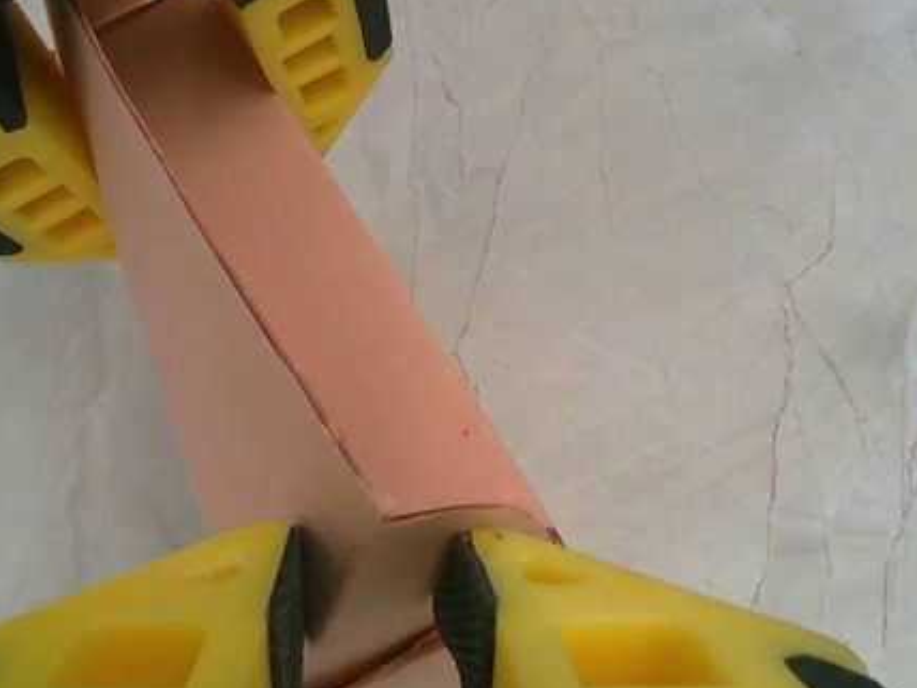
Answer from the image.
Prompt: How far above or below the gripper's pointing line does the cardboard at column 326, row 414 sit in the in-hand camera (cm)?
Response: 0.9 cm up

Prompt: In which direction and by how much should the end effector translate sideways to align with the cardboard at column 326, row 414 (cm)?
Response: 0.7 cm to the left

Prompt: what's the forward distance to the cardboard at column 326, row 414 from the fingertips along the tool axis
Give it in cm.
Response: 1.8 cm

